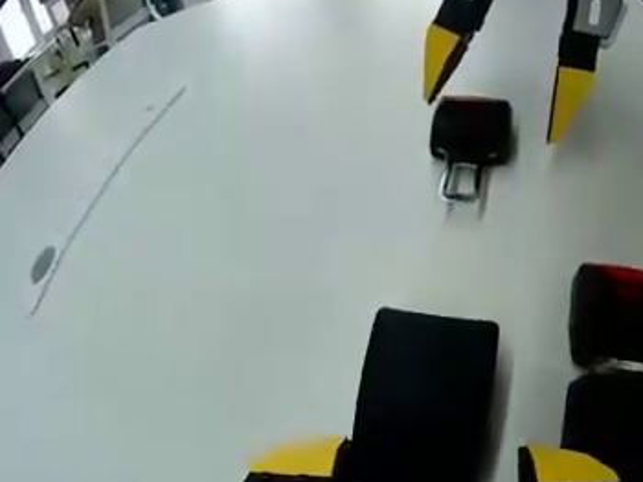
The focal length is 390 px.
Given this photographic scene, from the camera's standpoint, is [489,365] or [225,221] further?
[225,221]

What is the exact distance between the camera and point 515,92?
259mm

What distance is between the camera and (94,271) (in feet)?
0.920

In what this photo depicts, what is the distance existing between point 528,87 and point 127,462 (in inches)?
14.98

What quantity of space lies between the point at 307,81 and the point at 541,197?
0.774ft

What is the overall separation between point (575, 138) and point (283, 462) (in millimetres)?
255

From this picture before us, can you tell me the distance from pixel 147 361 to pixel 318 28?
396mm

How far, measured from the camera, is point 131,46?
2.272ft

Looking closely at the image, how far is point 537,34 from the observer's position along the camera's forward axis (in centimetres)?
31.2

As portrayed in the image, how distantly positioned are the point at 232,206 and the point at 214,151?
0.078 meters

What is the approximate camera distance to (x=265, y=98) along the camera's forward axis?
34.4 cm

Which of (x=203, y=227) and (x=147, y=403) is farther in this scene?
(x=203, y=227)

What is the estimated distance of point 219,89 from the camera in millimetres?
389

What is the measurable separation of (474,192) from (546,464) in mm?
162

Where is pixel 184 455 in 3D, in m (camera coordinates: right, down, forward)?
(-0.079, 0.107, 0.175)

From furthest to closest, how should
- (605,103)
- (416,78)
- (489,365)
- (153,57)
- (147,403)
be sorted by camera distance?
(153,57) > (416,78) > (605,103) > (147,403) > (489,365)

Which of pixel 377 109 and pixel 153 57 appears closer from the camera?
pixel 377 109

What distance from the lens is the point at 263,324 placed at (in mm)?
204

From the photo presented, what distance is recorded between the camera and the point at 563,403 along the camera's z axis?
0.133 m

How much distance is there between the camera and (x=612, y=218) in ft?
0.573

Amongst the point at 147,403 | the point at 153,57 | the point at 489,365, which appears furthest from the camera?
the point at 153,57

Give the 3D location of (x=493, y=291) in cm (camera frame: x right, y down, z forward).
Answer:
(8.3, 2.5, 17.5)

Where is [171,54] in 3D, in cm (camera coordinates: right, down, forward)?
(-25.4, -28.6, 53.7)
